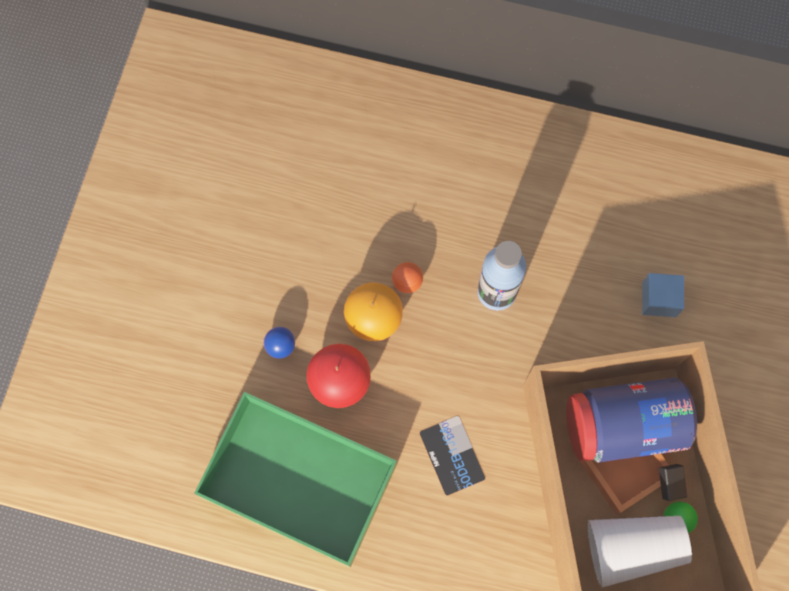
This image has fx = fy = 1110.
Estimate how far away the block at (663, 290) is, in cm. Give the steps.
Actual span ≈ 5.3 cm
Endpoints: (663, 274), (663, 315)
Apparent span = 315 - 274 = 41 px
Depth = focal length × actual span / apparent span = 1110 × 5.3 / 41 = 143.5 cm
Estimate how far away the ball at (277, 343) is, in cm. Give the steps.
Actual span ≈ 3.8 cm
Endpoints: (268, 353), (290, 331)
Apparent span = √((290 - 268)² + (353 - 331)²) = 31 px
Depth = focal length × actual span / apparent span = 1110 × 3.8 / 31 = 136.1 cm
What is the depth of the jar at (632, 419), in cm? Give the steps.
Actual span ≈ 14.8 cm
Endpoints: (567, 429), (695, 411)
Apparent span = √((695 - 567)² + (429 - 411)²) = 129 px
Depth = focal length × actual span / apparent span = 1110 × 14.8 / 129 = 127.3 cm
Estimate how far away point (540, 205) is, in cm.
146.2
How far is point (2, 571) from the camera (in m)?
2.197
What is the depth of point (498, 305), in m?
1.398
